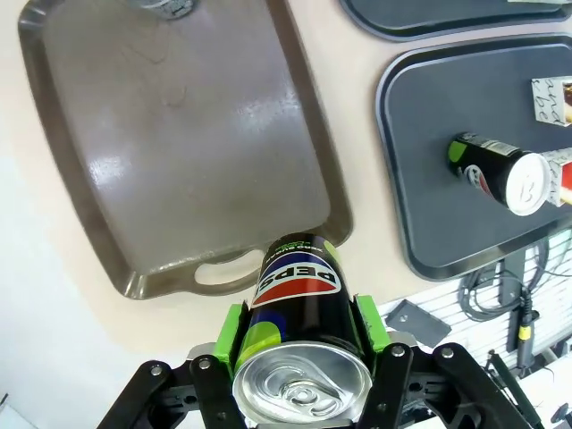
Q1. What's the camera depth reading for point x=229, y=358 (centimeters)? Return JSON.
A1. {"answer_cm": 10.4}

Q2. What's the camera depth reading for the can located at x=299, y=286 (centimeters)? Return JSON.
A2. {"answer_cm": 13.0}

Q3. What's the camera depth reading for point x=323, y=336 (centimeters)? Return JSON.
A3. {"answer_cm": 10.2}

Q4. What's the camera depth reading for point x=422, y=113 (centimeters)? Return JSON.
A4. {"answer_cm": 29.8}

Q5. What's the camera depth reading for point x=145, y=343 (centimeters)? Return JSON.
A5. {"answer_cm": 41.7}

